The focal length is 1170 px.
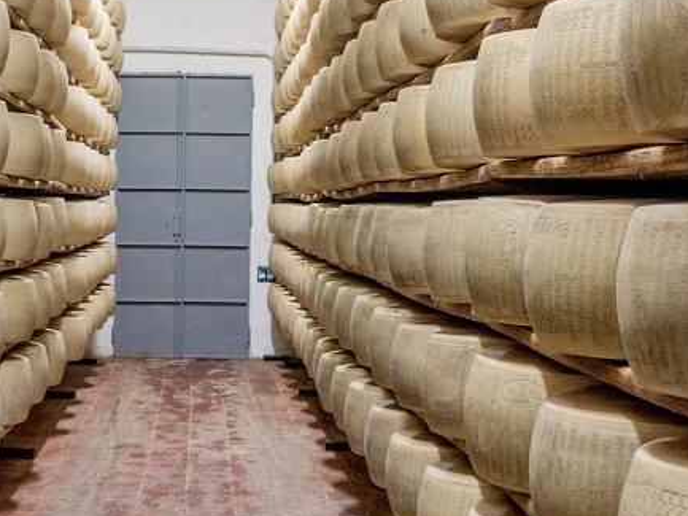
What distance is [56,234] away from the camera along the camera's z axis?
4.79m

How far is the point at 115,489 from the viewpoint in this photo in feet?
13.0

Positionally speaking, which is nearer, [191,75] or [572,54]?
[572,54]

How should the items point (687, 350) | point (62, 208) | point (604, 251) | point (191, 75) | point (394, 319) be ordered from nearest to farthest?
point (687, 350), point (604, 251), point (394, 319), point (62, 208), point (191, 75)

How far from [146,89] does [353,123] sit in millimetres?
4337

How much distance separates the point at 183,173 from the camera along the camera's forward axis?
8090 millimetres

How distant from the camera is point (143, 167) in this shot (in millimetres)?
8067

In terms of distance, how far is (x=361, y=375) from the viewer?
394 cm

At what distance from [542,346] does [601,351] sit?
0.47 ft

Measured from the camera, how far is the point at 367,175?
368cm

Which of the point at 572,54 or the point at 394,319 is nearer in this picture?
the point at 572,54

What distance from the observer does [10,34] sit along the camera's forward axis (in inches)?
143

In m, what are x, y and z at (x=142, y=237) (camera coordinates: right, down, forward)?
(-1.42, -0.15, 8.07)

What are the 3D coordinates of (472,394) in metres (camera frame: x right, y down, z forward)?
(0.22, 0.24, 2.16)

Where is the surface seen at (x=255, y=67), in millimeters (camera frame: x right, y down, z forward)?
(-634, -1339, 8165)

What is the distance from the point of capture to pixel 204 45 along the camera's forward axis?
26.7 ft

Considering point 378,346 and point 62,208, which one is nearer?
point 378,346

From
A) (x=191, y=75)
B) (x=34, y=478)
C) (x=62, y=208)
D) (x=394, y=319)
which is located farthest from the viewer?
(x=191, y=75)

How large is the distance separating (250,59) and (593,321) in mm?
6696

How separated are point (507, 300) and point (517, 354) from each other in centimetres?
21

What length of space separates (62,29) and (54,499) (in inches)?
77.0

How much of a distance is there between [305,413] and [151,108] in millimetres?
3227

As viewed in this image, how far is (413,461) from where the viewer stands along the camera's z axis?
9.29 feet
